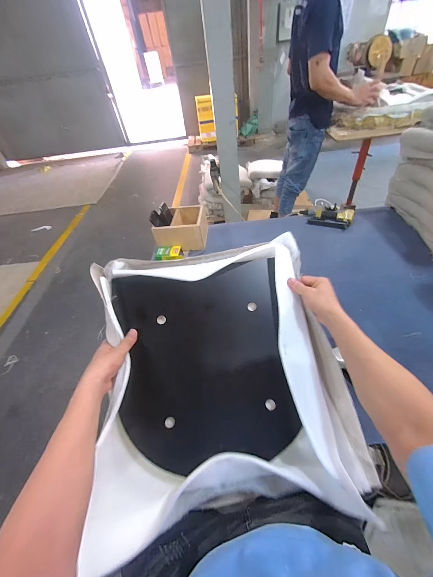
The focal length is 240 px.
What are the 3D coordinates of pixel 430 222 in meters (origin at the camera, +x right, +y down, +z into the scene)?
(0.831, -0.257, 0.906)

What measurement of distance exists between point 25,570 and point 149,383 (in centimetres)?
28.9

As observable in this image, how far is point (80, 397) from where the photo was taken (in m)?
0.419

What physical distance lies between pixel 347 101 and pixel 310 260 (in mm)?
899

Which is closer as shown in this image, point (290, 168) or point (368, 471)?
point (368, 471)

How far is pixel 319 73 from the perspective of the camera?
3.433 ft

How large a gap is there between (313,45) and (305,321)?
1245 millimetres

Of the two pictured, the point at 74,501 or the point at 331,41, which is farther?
the point at 331,41

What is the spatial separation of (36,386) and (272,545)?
1.892 meters

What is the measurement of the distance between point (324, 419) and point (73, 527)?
1.496 ft

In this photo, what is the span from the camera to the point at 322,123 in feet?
4.361

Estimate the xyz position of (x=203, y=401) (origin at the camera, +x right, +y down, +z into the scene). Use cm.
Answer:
(-2.9, 25.1, 53.8)

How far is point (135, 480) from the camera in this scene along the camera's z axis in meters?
0.517

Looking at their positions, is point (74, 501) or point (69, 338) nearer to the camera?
point (74, 501)

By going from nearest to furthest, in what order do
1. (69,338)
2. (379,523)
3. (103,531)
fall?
(379,523) < (103,531) < (69,338)

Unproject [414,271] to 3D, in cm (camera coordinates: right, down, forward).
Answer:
(74.0, -6.4, 87.5)

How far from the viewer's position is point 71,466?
0.362 meters

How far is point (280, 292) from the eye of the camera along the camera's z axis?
56.6 cm

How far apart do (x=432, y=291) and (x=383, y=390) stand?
658mm

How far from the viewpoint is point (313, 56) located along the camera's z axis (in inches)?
40.02

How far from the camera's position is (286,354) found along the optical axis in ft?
1.777

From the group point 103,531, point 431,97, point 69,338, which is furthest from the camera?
point 69,338

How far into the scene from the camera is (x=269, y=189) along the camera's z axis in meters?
2.168
